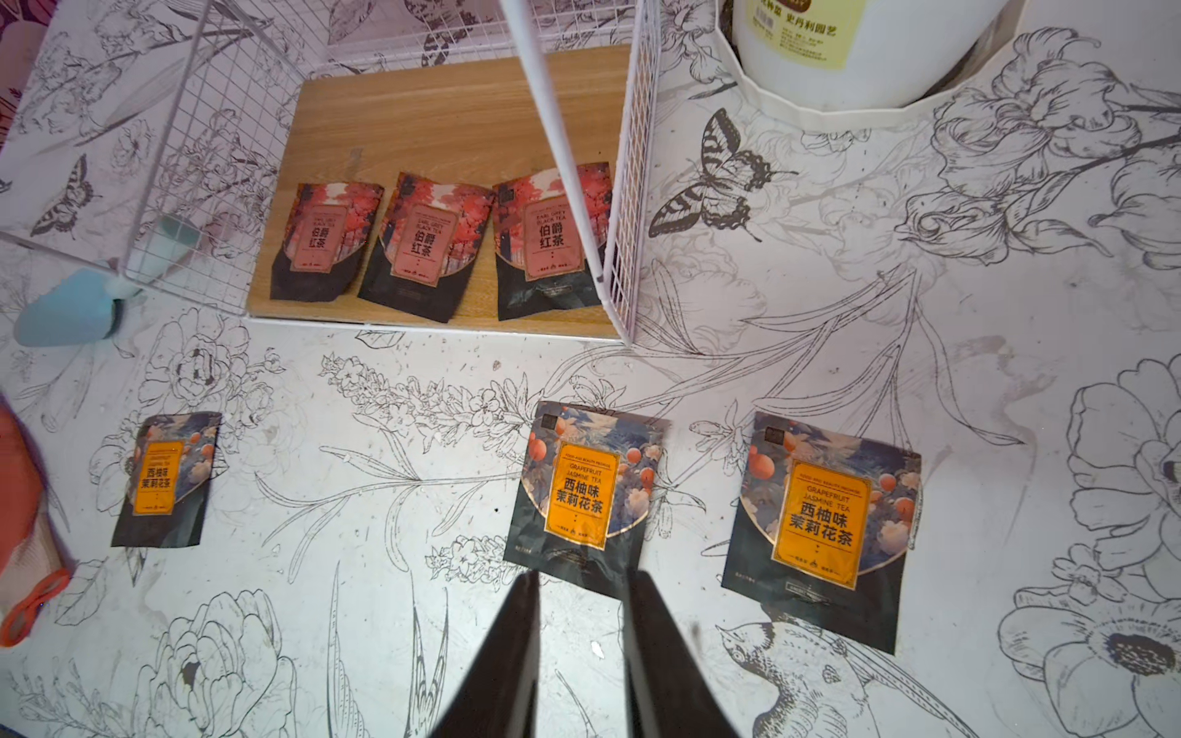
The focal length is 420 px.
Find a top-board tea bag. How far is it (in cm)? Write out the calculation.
Position in the image: (334, 211)
Edges: (304, 300), (342, 182)
Apparent size = √((342 - 304)² + (300 - 182)²) = 124 px
True size ≈ 8.8 cm
Depth = focal length × true size / apparent size = 420 × 8.8 / 124 = 29.8 cm
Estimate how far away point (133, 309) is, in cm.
36.2
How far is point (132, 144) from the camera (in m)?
0.405
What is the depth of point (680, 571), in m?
0.227
